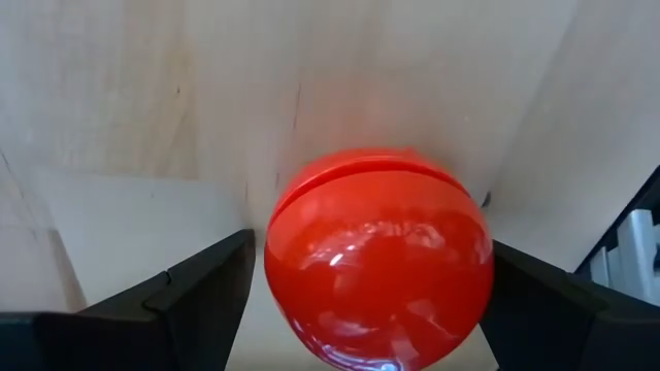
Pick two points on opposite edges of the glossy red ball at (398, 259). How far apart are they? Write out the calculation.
Physical size ≈ 5.1 cm
Opposite edges: (265, 259), (492, 259)
Size in the image = 492 - 265 = 227 px
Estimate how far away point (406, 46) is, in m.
0.079
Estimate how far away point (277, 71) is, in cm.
8.0
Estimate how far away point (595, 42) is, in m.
0.081
